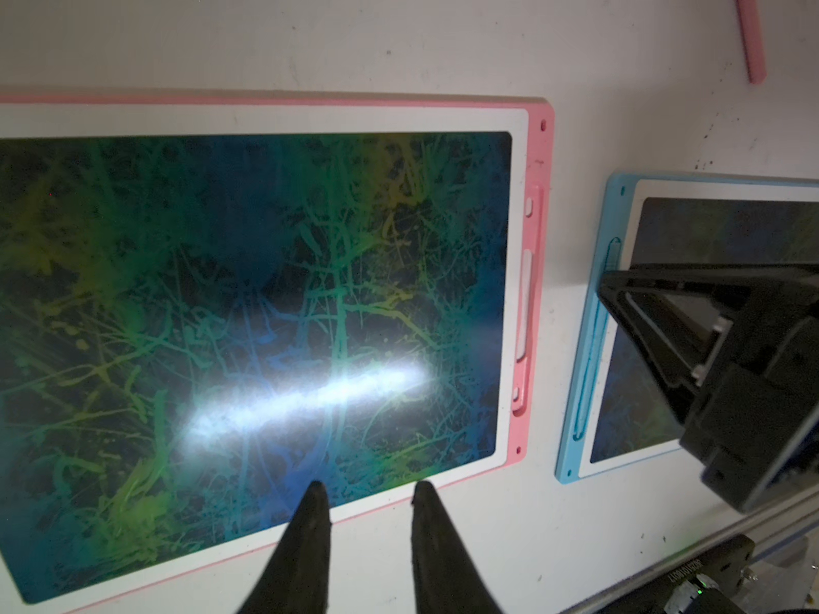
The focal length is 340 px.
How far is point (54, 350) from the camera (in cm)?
12.5
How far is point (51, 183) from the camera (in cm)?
11.3
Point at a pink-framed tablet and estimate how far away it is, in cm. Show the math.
Location: (211, 301)
Endpoints: (214, 562), (217, 96)
Size in pixels = √((217 - 214)² + (562 - 96)²) = 466 px
True size ≈ 19.3 cm
Distance from the camera = focal length · true size / size in pixels = 340 · 19.3 / 466 = 14.1 cm
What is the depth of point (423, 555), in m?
0.07
